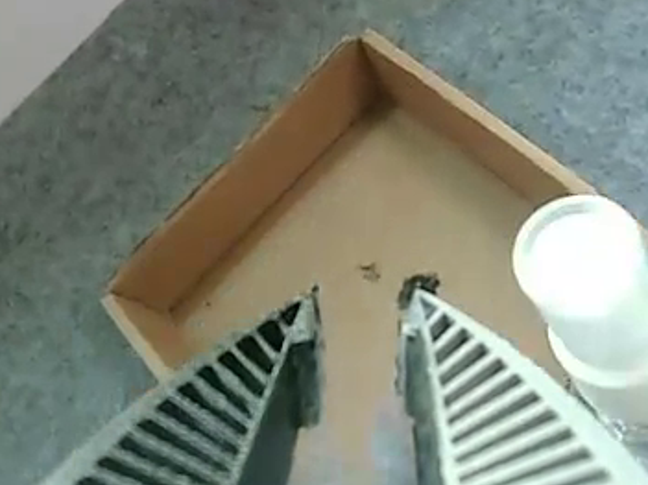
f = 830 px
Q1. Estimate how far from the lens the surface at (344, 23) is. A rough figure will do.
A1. 15 in

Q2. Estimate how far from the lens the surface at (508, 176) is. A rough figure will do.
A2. 13 in

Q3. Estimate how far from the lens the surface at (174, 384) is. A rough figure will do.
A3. 4 in

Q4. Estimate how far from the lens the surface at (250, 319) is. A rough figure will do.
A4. 14 in

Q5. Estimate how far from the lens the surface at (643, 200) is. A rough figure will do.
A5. 12 in

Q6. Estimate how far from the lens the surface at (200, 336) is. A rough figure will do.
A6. 14 in

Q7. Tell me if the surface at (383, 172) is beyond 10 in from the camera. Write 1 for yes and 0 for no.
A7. 1

